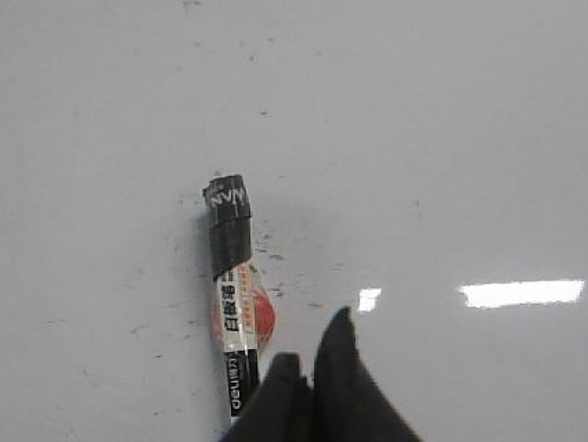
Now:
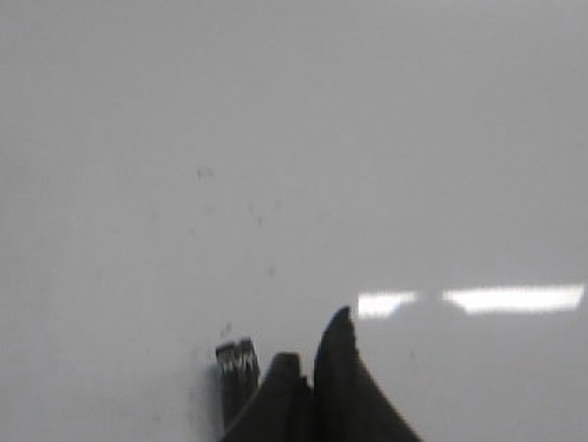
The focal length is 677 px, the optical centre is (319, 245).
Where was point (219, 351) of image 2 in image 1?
[207, 190]
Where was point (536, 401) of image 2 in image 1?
[553, 253]
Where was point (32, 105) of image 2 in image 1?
out of view
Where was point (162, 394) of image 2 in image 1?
[145, 245]
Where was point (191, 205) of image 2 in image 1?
[176, 46]
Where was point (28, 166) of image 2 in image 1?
out of view
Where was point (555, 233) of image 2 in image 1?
[573, 76]
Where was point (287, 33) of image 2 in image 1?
out of view
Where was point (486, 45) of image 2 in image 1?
out of view
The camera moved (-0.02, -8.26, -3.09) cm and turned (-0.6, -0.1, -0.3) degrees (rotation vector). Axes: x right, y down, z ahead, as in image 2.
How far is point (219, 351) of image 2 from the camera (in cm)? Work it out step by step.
Match in image 1: (207, 190)
Lens distortion: small
Without the rotation = (207, 190) rotated by (0.6, 0.1, 0.3) degrees = (208, 182)
Parallax in y = 182 − 351 = -169 px
Pixels from centre = 182 − 245 = -63 px
Depth = (focal length × move down − pixels from centre × move ahead) ÷ parallax = (677 × (-8.26) − (-63) × (-3.09)) ÷ (-169) = (-5592.02 − 194.67) ÷ (-169) = -5786.69 ÷ (-169) = 34.2 cm
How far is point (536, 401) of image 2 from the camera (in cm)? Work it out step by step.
Match in image 1: (553, 253)
Lens distortion: small
Without the rotation = (553, 253) rotated by (0.6, 0.1, 0.3) degrees = (554, 247)
Parallax in y = 247 − 401 = -154 px
Pixels from centre = 247 − 245 = 2 px
Depth = (focal length × move down − pixels from centre × move ahead) ÷ parallax = (677 × (-8.26) − 2 × (-3.09)) ÷ (-154) = (-5592.02 − (-6.18)) ÷ (-154) = -5585.84 ÷ (-154) = 36.3 cm
